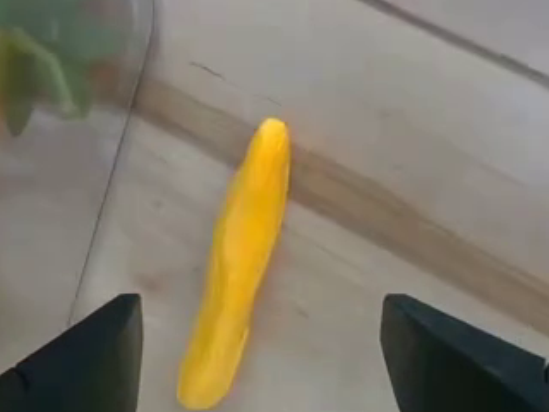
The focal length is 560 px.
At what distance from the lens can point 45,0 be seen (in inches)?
4.91

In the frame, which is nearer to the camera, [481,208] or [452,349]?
[452,349]

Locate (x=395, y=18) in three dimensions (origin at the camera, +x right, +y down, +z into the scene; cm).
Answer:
(2.5, -3.9, 11.9)

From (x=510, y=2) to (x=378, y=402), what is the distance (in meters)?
0.088

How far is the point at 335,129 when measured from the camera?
123mm

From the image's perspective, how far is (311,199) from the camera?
0.412ft

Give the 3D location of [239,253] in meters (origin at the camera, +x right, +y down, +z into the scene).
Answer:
(-0.008, 0.010, 0.120)

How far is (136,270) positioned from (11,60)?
57mm

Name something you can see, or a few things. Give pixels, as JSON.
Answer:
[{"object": "clear wall", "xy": [114, 121]}]

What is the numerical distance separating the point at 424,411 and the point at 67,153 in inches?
3.84

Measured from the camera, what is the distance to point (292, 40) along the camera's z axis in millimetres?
123

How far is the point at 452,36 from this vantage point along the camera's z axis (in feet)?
0.387

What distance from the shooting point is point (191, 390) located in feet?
0.411

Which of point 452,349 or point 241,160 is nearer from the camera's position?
point 452,349

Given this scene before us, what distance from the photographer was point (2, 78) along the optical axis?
0.128 m

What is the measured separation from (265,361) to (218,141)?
0.052 m

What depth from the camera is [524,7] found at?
0.379ft
